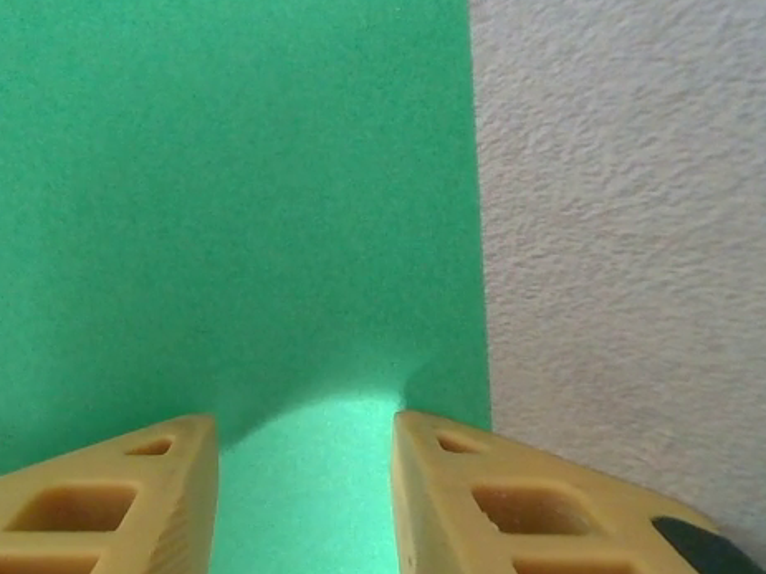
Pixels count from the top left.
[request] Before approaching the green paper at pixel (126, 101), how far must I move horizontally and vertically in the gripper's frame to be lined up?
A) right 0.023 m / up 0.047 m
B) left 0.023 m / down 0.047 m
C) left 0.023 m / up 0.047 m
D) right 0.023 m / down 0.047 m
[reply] C)
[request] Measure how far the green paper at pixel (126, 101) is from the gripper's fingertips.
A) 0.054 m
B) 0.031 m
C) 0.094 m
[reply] A)
